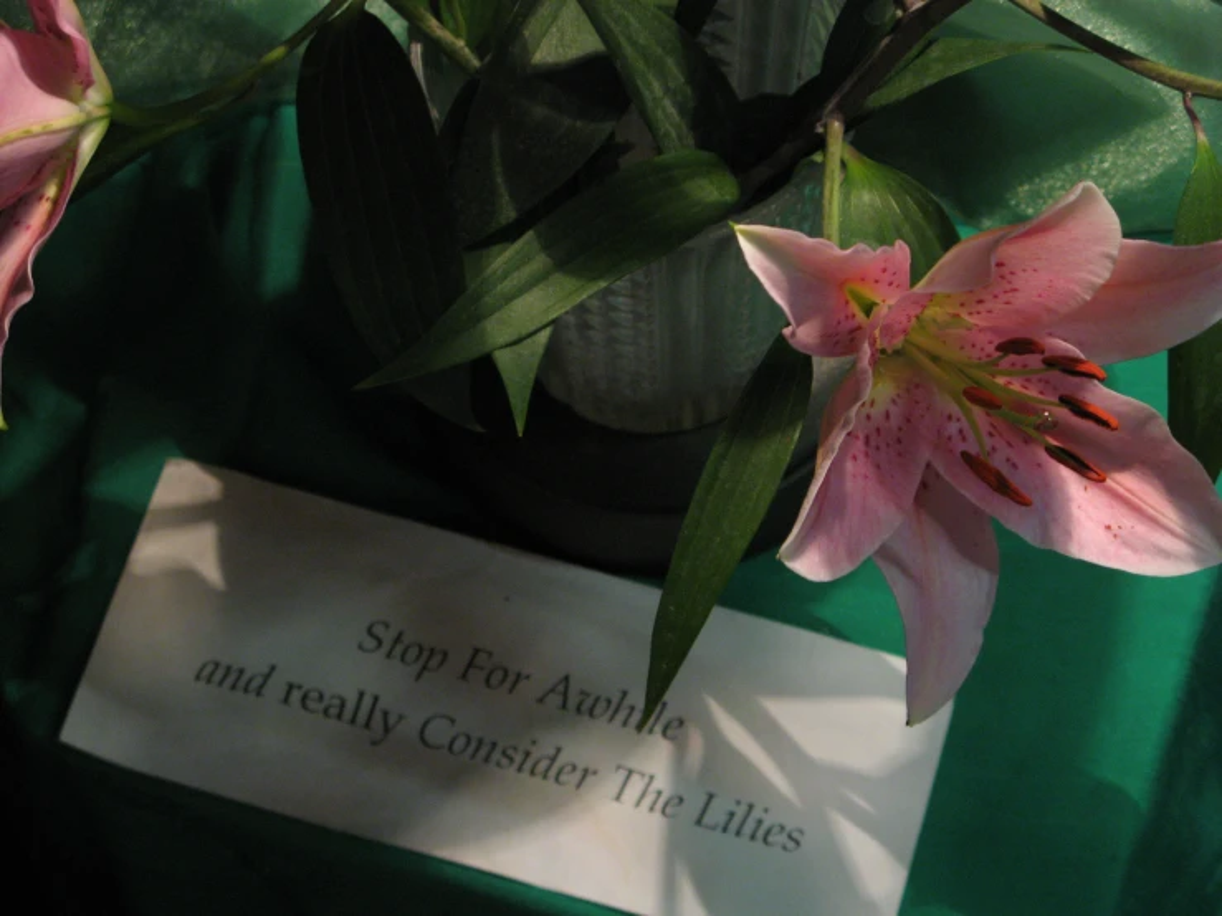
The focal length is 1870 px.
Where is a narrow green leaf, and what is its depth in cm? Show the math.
Location: (381, 190)
Opposite edges: (341, 15), (430, 405)
Apparent size = √((430 − 341)² + (405 − 15)²) = 400 px
Actual size ≈ 12.4 cm
Depth = focal length × actual size ÷ apparent size = 1870 × 12.4 ÷ 400 = 58.0 cm
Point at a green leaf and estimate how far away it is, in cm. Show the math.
Location: (576, 258)
Opposite edges: (364, 384), (725, 166)
Apparent size = √((725 − 364)² + (384 − 166)²) = 422 px
Actual size ≈ 11.9 cm
Depth = focal length × actual size ÷ apparent size = 1870 × 11.9 ÷ 422 = 52.7 cm
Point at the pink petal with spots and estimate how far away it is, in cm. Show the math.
Location: (941, 591)
Opposite edges: (928, 716), (945, 481)
Apparent size = √((945 − 928)² + (716 − 481)²) = 236 px
Actual size ≈ 6.7 cm
Depth = focal length × actual size ÷ apparent size = 1870 × 6.7 ÷ 236 = 53.1 cm
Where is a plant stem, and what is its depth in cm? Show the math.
Location: (832, 176)
Opposite edges: (832, 243), (834, 114)
Apparent size = √((834 − 832)² + (243 − 114)²) = 129 px
Actual size ≈ 3.5 cm
Depth = focal length × actual size ÷ apparent size = 1870 × 3.5 ÷ 129 = 50.7 cm
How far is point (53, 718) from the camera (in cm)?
77.7
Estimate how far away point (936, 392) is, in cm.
53.1
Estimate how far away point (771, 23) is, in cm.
64.8
